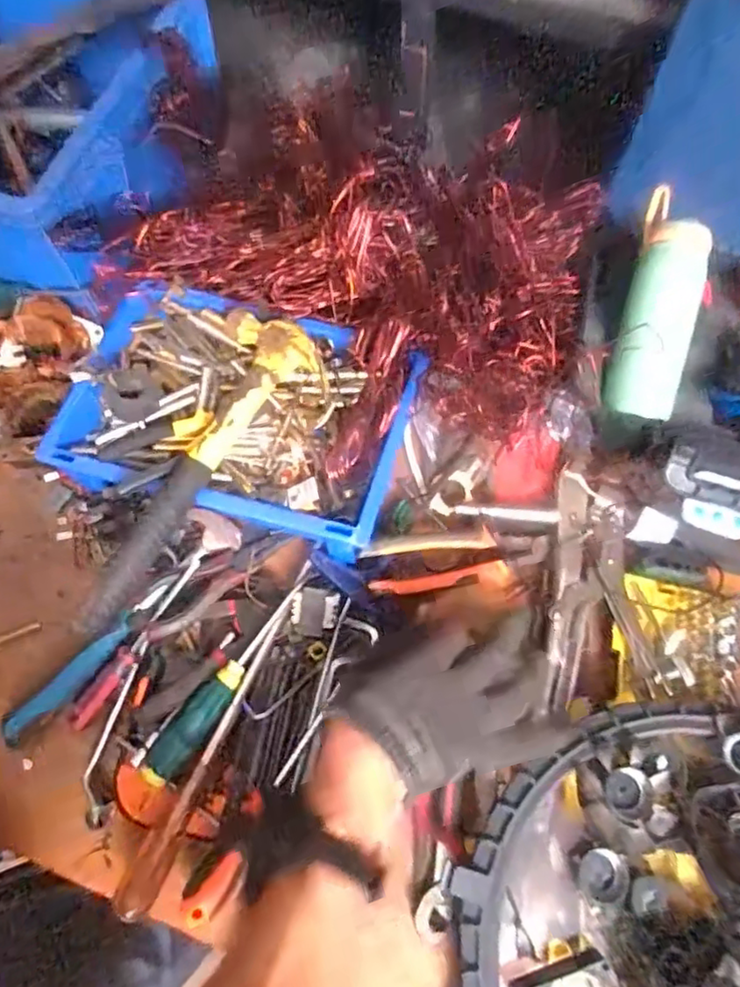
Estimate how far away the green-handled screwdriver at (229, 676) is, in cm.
54.5
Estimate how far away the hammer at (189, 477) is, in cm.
53.6
